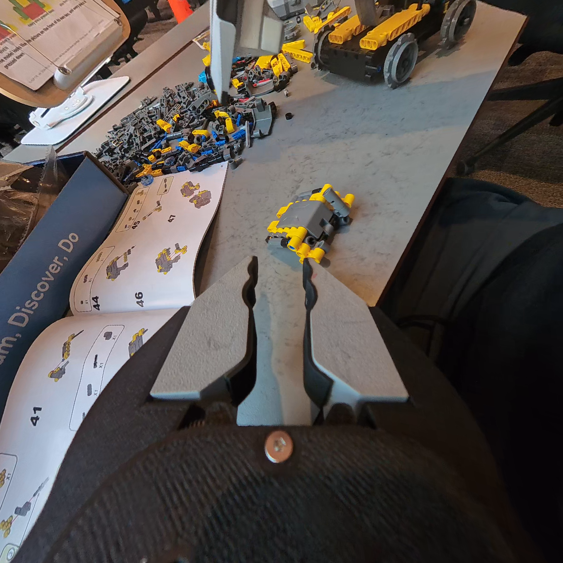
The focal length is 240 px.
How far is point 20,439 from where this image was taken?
0.160 metres

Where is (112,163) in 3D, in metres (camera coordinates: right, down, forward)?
(-0.231, -0.161, 0.324)

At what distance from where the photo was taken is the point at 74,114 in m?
0.480

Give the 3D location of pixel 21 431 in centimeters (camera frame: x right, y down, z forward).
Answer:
(-17.8, 10.2, 16.1)

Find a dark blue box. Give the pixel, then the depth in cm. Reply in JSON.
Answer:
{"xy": [54, 243], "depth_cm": 21.2}

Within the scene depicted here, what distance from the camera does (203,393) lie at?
0.064 meters

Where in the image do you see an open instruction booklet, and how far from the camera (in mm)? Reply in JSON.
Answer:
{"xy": [146, 243], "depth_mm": 223}

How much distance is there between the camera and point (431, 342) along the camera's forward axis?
223 mm

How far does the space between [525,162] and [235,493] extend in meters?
1.407

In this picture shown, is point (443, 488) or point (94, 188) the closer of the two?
point (443, 488)

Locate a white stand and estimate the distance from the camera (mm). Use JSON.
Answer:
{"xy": [71, 109], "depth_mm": 482}

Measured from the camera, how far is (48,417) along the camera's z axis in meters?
0.160

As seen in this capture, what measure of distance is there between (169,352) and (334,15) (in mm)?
536

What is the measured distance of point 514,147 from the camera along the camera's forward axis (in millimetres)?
973

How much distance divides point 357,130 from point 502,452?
10.71 inches

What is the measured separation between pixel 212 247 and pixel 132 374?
0.158m

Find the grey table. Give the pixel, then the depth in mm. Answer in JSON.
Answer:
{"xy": [350, 146], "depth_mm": 230}

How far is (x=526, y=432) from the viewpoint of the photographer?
4.65 inches

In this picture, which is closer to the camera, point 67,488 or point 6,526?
point 67,488

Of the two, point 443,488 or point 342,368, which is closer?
point 443,488

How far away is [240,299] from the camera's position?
0.097m
